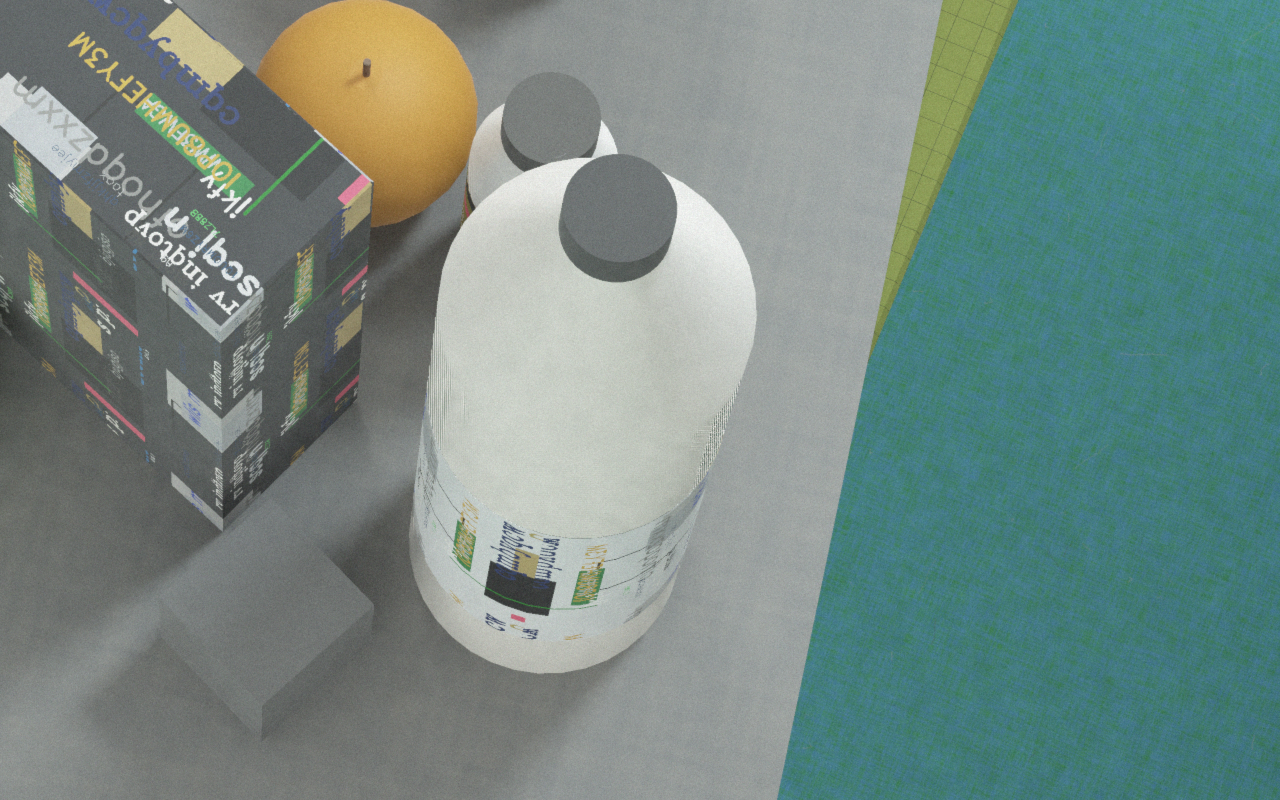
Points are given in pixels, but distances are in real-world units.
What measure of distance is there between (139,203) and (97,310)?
0.088 meters

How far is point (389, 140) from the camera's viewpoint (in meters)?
1.465

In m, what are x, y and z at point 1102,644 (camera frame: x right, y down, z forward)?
(0.233, 0.123, 2.326)

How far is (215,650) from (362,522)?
0.086 meters

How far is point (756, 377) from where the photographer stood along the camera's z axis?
4.976ft

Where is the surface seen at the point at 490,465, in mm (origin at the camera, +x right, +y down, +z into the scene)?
(-42, 18, 1298)

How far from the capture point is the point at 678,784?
57.96 inches

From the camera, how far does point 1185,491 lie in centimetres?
235.5

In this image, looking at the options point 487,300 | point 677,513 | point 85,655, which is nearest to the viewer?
point 487,300

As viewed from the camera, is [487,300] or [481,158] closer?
[487,300]

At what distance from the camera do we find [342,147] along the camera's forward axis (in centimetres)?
146.4

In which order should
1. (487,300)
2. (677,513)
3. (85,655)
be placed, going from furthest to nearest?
(85,655)
(677,513)
(487,300)

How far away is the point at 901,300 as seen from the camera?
2374 millimetres

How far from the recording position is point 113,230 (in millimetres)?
1300

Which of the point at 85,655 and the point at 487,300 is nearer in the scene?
the point at 487,300

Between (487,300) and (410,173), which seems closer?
(487,300)

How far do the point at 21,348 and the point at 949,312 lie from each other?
94.7cm

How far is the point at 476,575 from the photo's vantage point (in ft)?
4.597

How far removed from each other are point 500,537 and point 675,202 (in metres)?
0.184

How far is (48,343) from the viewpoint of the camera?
1.466 metres

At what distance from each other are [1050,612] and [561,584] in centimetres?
97.9

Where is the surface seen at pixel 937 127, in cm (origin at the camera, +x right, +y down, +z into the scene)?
(10.0, -9.1, 155.0)

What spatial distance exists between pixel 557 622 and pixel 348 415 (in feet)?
0.406
